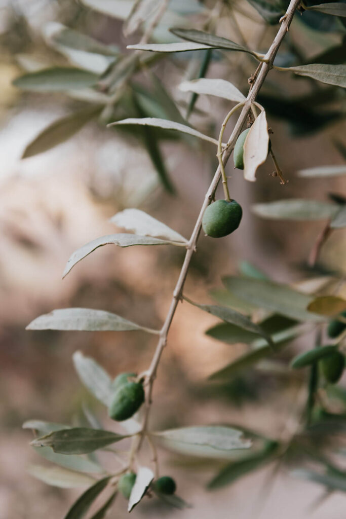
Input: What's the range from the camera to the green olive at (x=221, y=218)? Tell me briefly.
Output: 0.259 m from the camera.
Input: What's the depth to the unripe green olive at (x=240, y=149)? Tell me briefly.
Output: It's about 0.261 m away.
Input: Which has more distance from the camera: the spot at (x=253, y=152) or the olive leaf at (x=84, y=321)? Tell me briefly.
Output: The more distant is the olive leaf at (x=84, y=321).
